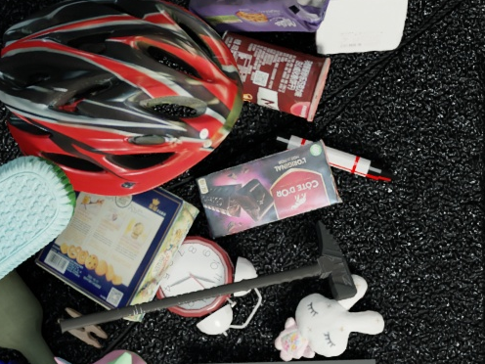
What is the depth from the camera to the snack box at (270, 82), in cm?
100.3
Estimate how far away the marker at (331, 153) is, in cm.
102.1
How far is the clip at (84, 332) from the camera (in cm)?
104.7
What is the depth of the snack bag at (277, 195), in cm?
102.1
